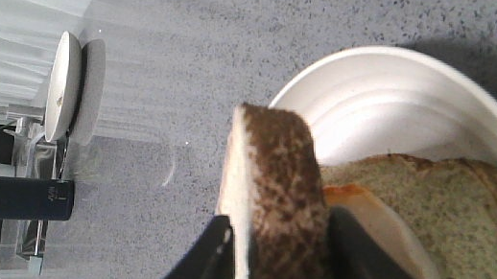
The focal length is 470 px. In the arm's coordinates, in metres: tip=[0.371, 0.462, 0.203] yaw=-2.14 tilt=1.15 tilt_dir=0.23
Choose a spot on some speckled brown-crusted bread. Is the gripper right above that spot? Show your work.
Speckled brown-crusted bread: pixel (470, 218)
Going straight down, the gripper lands at: (450, 252)
Gap right in the picture ~ 0.009 m
Gap up in the picture ~ 0.010 m
Picture right, in the arm's axes = (cos(yaw), sin(yaw)) = (cos(-2.14), sin(-2.14)) = (-0.539, -0.842)
Picture up, in the arm's axes = (-sin(yaw), cos(yaw)) = (0.842, -0.539)
Move = gap right * picture right + gap up * picture up = 0.009 * (-0.539, -0.842) + 0.010 * (0.842, -0.539) = (0.004, -0.013) m
Target = tip + move = (0.371, 0.462) + (0.004, -0.013) = (0.375, 0.449) m
Length of the move = sqrt(0.004**2 + (-0.013)**2) = 0.014 m
Lined up (within 0.02 m)? 0.014 < 0.02, so yes
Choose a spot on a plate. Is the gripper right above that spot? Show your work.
Plate: pixel (367, 101)
Going straight down, the gripper lands at: (450, 252)
Gap right in the picture ~ -0.037 m
Gap up in the picture ~ 0.064 m
Picture right, in the arm's axes = (cos(yaw), sin(yaw)) = (cos(-2.14), sin(-2.14)) = (-0.539, -0.842)
Picture up, in the arm's axes = (-sin(yaw), cos(yaw)) = (0.842, -0.539)
Move = gap right * picture right + gap up * picture up = -0.037 * (-0.539, -0.842) + 0.064 * (0.842, -0.539) = (0.074, -0.003) m
Target = tip + move = (0.371, 0.462) + (0.074, -0.003) = (0.445, 0.459) m
Length of the move = sqrt(0.074**2 + (-0.003)**2) = 0.074 m
Lined up (within 0.02 m)? 0.074 >= 0.02, so no
